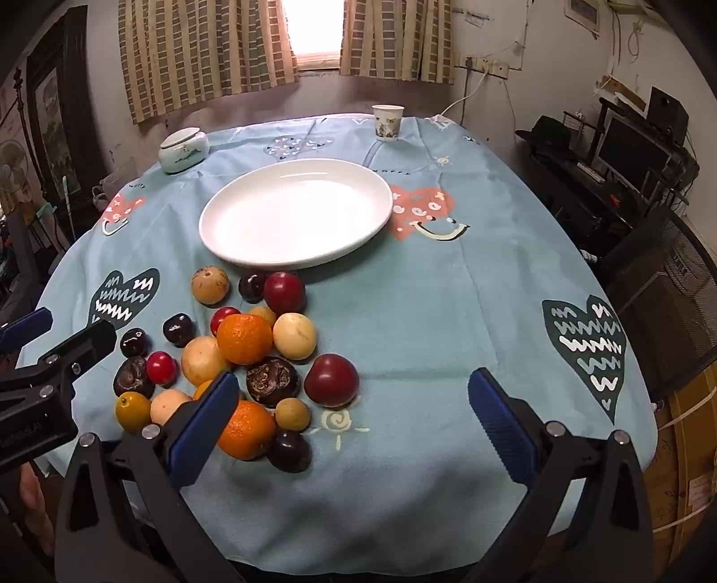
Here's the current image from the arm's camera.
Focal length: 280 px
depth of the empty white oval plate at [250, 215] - 0.364m
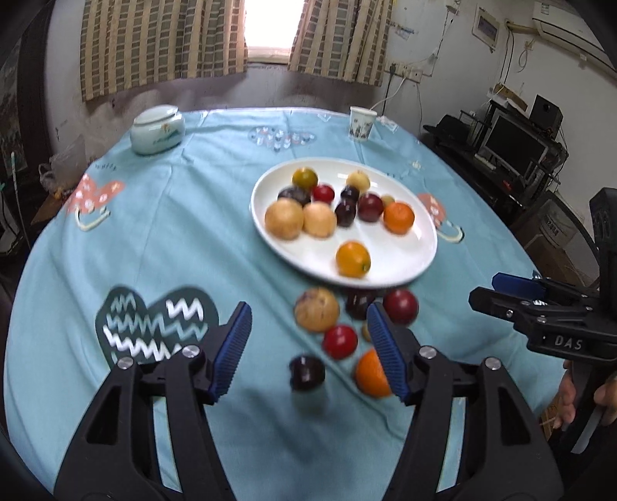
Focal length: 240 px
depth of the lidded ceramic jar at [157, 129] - 0.376m
